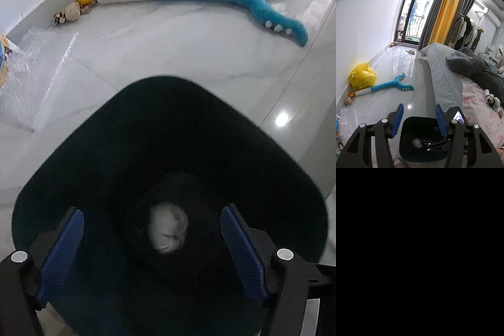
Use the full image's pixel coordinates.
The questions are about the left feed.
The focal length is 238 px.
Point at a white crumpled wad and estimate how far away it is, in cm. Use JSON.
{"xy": [168, 226], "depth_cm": 38.3}
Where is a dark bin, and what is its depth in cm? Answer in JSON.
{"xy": [287, 177], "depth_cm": 16.7}
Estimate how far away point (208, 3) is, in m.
0.582
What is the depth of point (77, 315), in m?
0.159
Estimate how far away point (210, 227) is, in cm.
36.8
